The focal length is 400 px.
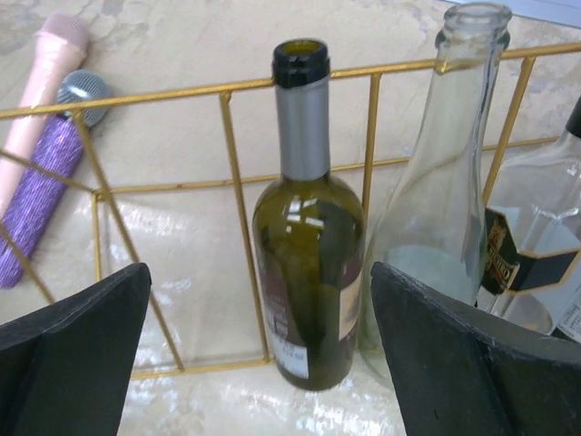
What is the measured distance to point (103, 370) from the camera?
97mm

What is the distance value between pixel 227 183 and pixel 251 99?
0.318 ft

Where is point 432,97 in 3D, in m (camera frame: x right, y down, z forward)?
(0.079, -0.067, 0.226)

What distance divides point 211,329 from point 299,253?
0.204 meters

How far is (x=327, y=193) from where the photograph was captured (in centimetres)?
23.6

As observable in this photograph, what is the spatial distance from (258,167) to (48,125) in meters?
0.220

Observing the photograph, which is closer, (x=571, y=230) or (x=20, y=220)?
(x=571, y=230)

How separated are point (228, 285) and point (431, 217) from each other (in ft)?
0.755

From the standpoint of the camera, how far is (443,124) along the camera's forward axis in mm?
225

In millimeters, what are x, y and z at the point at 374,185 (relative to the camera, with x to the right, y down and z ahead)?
(88, -34, 424)

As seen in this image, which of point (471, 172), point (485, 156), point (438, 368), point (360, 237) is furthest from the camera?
point (485, 156)

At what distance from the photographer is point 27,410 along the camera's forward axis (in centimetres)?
6.7

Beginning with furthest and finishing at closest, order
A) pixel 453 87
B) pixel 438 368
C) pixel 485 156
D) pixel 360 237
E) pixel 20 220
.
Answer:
pixel 485 156 → pixel 20 220 → pixel 360 237 → pixel 453 87 → pixel 438 368

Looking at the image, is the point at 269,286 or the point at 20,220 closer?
the point at 269,286

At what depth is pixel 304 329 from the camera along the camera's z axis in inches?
11.35

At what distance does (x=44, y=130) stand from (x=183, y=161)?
0.479 feet

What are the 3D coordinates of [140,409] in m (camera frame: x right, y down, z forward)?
(-0.155, 0.197, 0.392)

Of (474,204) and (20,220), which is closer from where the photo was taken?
(474,204)

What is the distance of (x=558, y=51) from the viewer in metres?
0.225

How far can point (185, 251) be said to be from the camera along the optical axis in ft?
1.350

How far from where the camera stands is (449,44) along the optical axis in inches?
7.89

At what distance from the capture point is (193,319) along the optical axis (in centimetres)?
40.4
